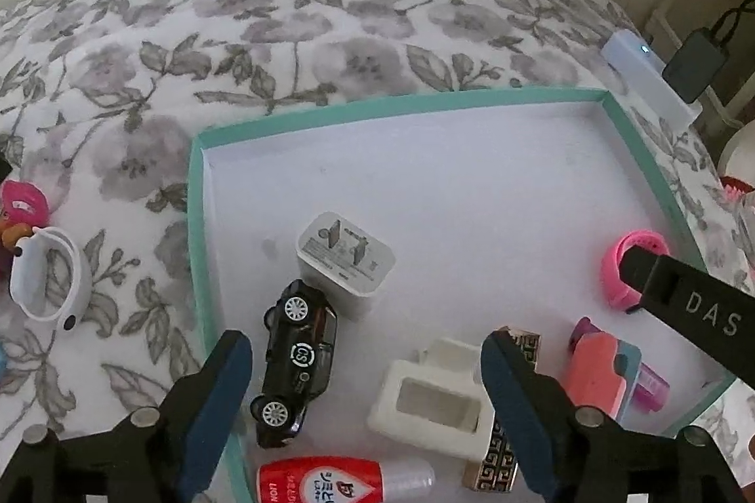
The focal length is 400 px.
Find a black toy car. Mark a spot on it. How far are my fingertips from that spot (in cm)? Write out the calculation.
Where the fingertips would meet: pixel (363, 338), depth ≈ 13.1 cm
Black toy car: pixel (301, 322), depth ≈ 16.1 cm
Ahead = object depth − fingertip depth = 16.1 − 13.1 = 3.0 cm
Right of the fingertips ≈ -2.5 cm
Down from the fingertips ≈ 0.2 cm
Straight-line distance = √(ahead² + right² + down²) = √(3.0² + (-2.5)² + 0.2²) = 3.9 cm
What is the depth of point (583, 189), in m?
0.24
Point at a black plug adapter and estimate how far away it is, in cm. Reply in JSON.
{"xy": [691, 61], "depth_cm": 24.4}
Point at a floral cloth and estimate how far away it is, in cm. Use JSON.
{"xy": [94, 82], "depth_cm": 25.2}
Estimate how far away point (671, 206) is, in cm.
21.8
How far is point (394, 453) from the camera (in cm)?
16.7
